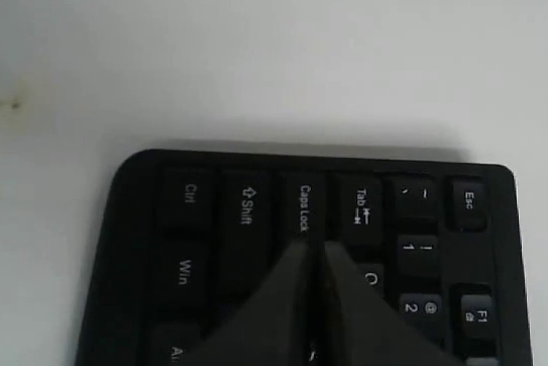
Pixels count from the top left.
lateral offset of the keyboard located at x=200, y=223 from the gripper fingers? Left by 36 millimeters.
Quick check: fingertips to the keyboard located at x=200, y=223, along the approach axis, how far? 41 millimeters.
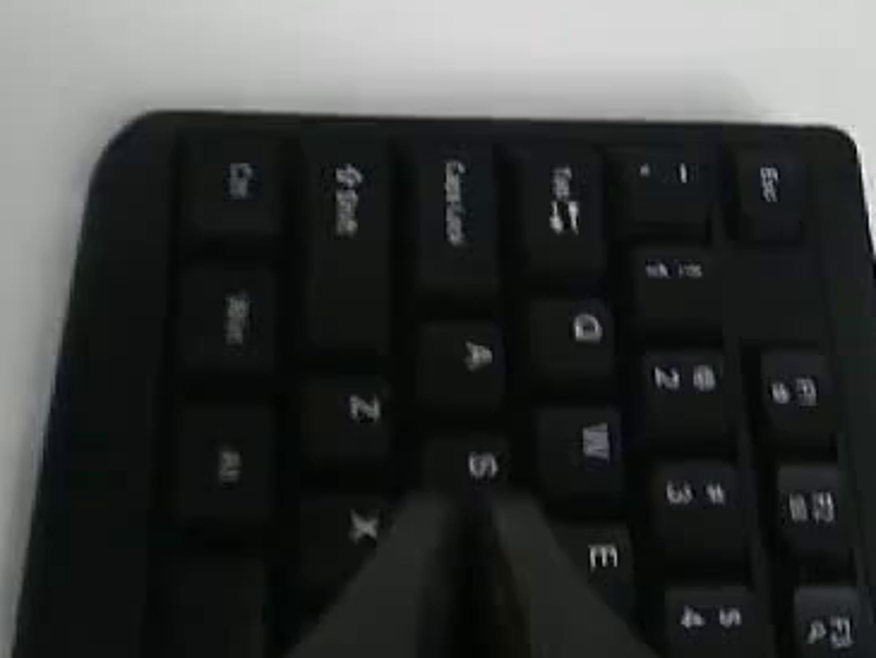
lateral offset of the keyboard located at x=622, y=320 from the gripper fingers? Right by 29 millimeters.
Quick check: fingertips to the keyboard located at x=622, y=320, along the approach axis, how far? 89 millimeters.
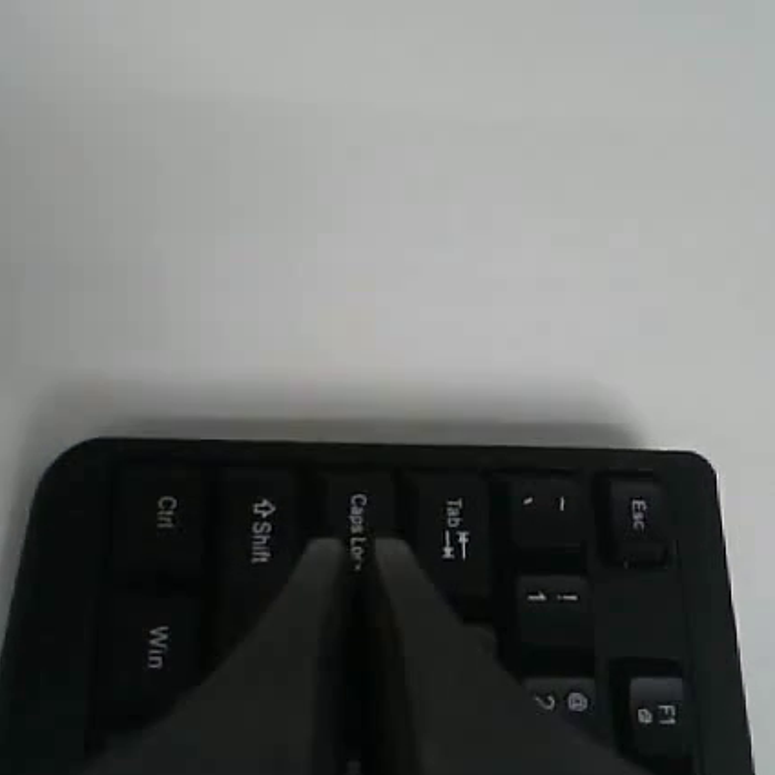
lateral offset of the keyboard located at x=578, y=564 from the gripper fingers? Right by 45 millimeters.
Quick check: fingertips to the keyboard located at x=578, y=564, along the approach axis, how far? 55 millimeters.
